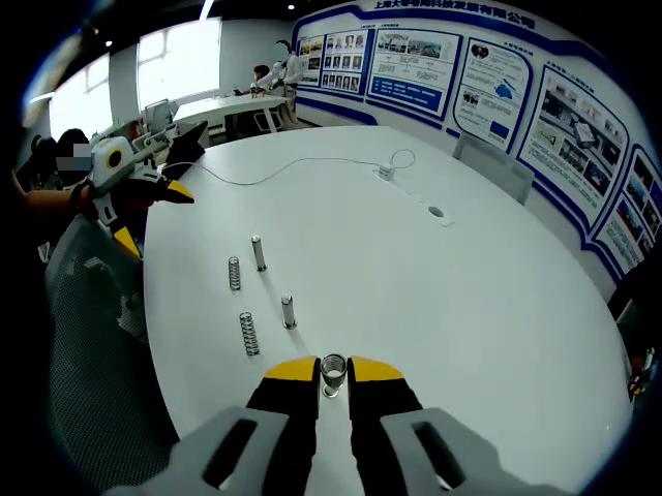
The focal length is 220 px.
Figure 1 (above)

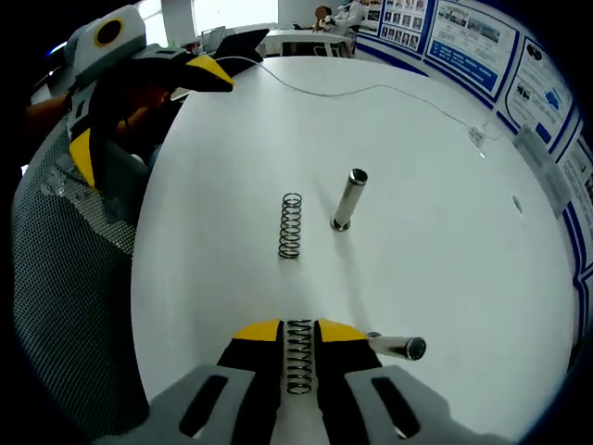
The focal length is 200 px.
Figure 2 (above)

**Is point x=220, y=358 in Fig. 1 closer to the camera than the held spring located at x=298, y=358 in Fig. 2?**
no

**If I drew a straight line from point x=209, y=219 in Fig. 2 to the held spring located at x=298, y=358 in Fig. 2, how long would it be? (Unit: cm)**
13.1cm

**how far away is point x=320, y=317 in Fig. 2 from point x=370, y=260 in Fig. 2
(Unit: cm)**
5.8cm

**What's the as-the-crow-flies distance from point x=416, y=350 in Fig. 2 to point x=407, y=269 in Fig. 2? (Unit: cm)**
8.8cm

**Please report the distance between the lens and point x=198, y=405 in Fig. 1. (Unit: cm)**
15.8cm

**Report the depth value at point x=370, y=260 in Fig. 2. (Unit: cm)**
14.4cm

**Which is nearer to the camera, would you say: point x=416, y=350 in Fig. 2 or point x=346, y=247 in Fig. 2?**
point x=416, y=350 in Fig. 2

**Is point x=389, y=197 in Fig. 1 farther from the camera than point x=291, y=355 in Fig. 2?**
yes

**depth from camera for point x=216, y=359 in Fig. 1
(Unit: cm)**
20.2cm

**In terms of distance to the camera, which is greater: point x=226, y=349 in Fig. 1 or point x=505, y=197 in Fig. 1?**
point x=505, y=197 in Fig. 1

